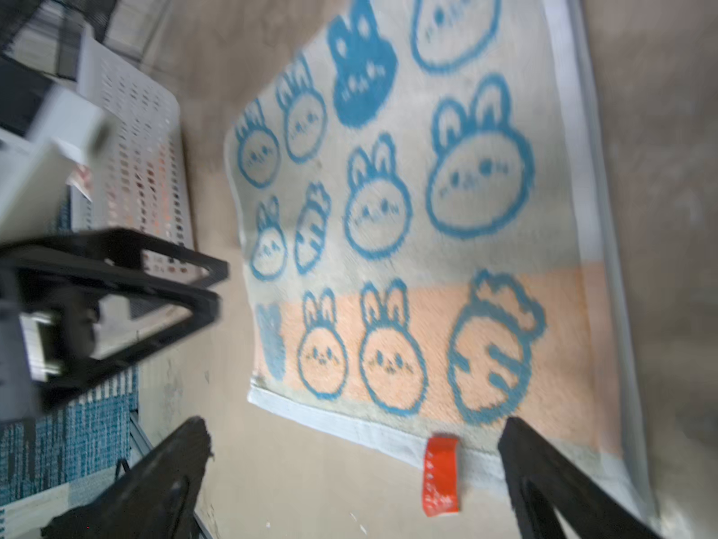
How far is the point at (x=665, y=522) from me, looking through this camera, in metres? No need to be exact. 0.10 metres
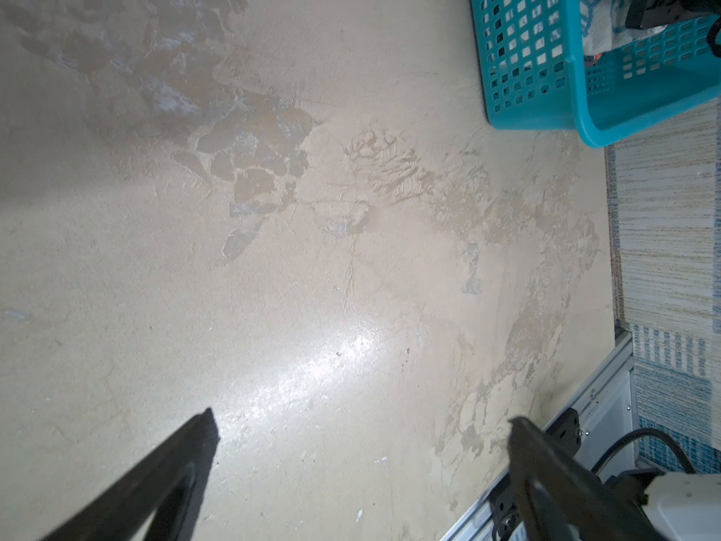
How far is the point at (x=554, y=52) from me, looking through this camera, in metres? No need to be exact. 0.23 metres
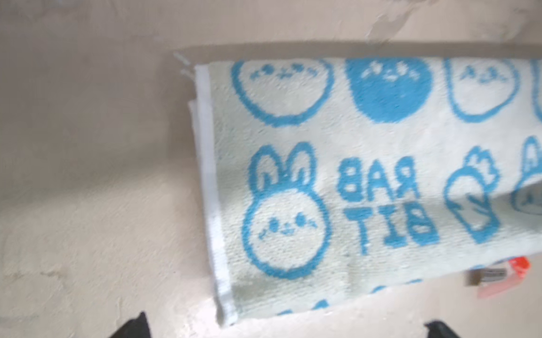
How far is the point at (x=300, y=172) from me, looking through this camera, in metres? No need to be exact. 0.16 metres
